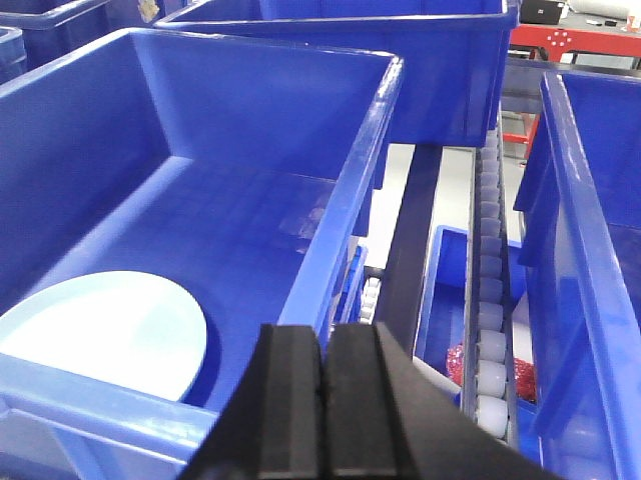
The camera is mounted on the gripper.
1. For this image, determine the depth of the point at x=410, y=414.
~8.0 cm
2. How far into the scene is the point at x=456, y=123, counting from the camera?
~65.2 cm
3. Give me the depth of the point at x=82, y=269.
~50.9 cm
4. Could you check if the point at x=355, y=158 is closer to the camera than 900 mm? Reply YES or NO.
YES
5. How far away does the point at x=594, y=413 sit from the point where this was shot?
~27.7 cm
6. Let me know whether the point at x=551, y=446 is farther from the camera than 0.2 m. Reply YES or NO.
YES
